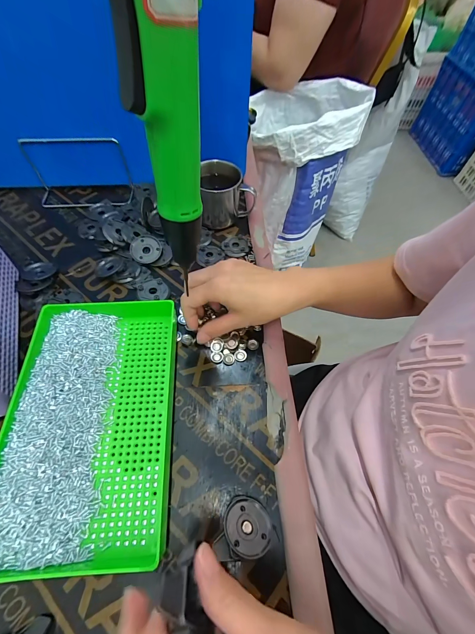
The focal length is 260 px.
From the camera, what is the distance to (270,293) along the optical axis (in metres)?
0.279

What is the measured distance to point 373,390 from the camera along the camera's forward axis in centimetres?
30.6

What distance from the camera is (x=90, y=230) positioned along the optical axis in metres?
0.416

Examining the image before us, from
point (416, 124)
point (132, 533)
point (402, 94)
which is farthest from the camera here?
point (416, 124)

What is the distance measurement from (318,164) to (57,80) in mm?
655

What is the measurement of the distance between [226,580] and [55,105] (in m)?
0.527

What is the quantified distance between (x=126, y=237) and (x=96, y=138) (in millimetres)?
150

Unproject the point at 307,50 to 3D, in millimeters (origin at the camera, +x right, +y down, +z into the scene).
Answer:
(187, -708, 789)

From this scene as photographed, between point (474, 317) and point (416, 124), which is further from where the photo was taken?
point (416, 124)

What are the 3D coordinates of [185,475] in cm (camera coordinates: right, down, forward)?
(-5.2, 15.7, 24.0)

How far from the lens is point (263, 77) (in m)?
0.832

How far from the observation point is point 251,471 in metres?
0.244

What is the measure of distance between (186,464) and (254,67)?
97.7cm

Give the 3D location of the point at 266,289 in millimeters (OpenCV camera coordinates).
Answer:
(30, -25, 278)

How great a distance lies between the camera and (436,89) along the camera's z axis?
1.844m

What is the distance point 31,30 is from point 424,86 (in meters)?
2.427

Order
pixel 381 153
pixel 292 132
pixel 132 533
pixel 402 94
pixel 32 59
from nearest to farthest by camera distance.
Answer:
1. pixel 132 533
2. pixel 32 59
3. pixel 292 132
4. pixel 402 94
5. pixel 381 153

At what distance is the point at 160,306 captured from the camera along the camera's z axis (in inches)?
12.10

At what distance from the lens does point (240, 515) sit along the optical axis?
210 millimetres

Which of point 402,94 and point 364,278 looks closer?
point 364,278

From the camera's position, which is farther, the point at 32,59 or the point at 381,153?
the point at 381,153

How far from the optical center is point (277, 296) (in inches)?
11.03

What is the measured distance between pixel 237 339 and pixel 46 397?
0.669 feet
